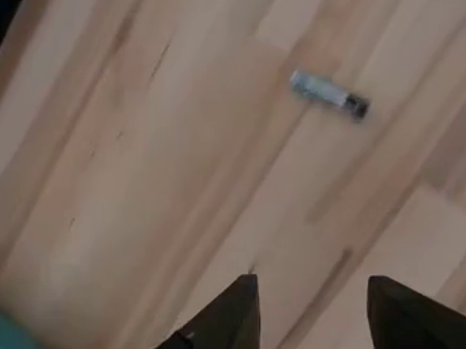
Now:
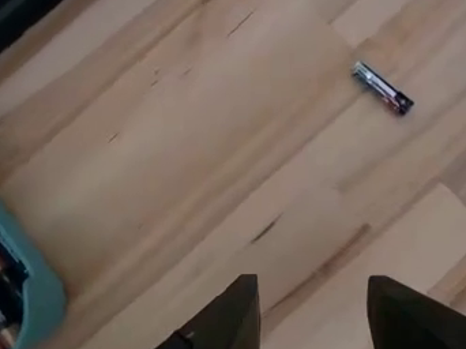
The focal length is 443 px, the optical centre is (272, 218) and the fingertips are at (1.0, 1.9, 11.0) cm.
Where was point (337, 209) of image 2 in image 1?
[314, 239]
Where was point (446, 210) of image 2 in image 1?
[432, 212]
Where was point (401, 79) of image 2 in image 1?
[349, 76]
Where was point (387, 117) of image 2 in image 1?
[345, 124]
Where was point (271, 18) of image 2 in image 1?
[189, 46]
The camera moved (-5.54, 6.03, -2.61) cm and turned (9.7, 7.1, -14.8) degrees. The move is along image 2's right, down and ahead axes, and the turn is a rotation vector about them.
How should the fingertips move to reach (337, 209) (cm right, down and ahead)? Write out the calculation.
Match in image 1: (314, 239)
Lens distortion: small
Corrected for the turn = (314, 239) rotated by (-9.7, -7.1, 14.8) degrees = (243, 318)
Disparity in y = 318 - 209 = 109 px
Pixels from centre = 318 - 218 = 100 px
Depth = (focal length × move down - pixels from centre × move ahead) / disparity = (443 × 6.03 - 100 × (-2.61)) / 109 = (2671.29 - (-261)) / 109 = 2932.29 / 109 = 26.9 cm
Right of the camera = (x - centre x) × depth / focal length = (337 - 272) × 26.9 / 443 = 3.9 cm
Down from the camera = (y - centre y) × depth / focal length = (209 - 218) × 26.9 / 443 = -0.5 cm
From the fingertips = (right, down, depth) - fingertips = (3.9, -0.5, 26.9) - (1.0, 1.9, 11.0) = (2.9, -2.4, 15.9) cm
Between the fingers? no
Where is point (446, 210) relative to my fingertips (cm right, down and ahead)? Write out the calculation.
Match in image 1: (432, 212)
Lens distortion: small
Corrected for the turn = (432, 212) rotated by (-9.7, -7.1, 14.8) degrees = (362, 319)
Disparity in y = 319 - 210 = 109 px
Pixels from centre = 319 - 218 = 101 px
Depth = (focal length × move down - pixels from centre × move ahead) / disparity = (443 × 6.03 - 101 × (-2.61)) / 109 = (2671.29 - (-263.61)) / 109 = 2934.9 / 109 = 26.9 cm
Right of the camera = (x - centre x) × depth / focal length = (446 - 272) × 26.9 / 443 = 10.6 cm
Down from the camera = (y - centre y) × depth / focal length = (210 - 218) × 26.9 / 443 = -0.5 cm
From the fingertips = (right, down, depth) - fingertips = (10.6, -0.5, 26.9) - (1.0, 1.9, 11.0) = (9.6, -2.4, 15.9) cm
Between the fingers? no
